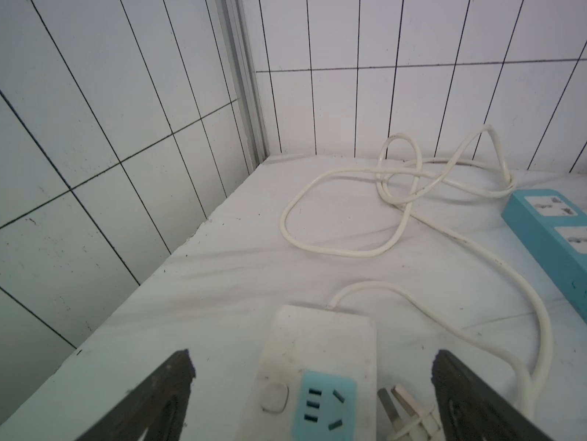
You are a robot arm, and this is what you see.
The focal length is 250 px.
Find the real distance, not the image one, between point (374, 404) and the turquoise socket at (579, 266). -> 0.20 meters
The turquoise socket at (579, 266) closer than point (316, 369)? (yes/no) -> No
From where this photo was taken, how far away is point (573, 223)? -> 0.21 meters
Tell me the distance between point (505, 372) and point (419, 248). -> 0.12 meters
camera to point (179, 340) distance pls -> 0.21 meters
